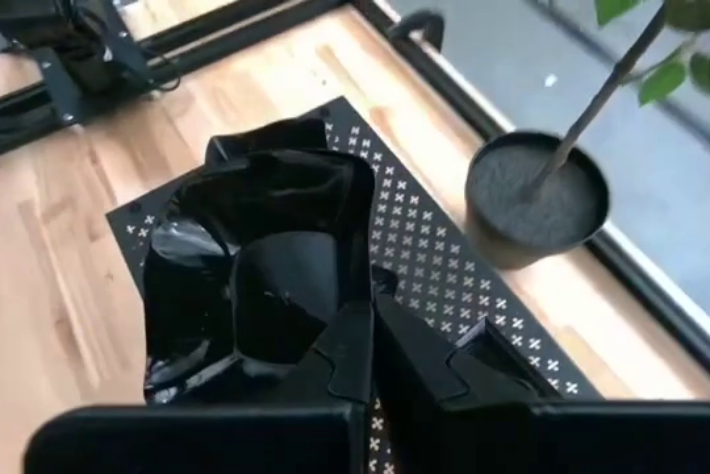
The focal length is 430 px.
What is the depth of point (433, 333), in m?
0.081
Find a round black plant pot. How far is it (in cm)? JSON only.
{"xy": [521, 229], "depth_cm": 36.8}
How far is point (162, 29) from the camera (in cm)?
60.9
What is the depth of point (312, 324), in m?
0.154
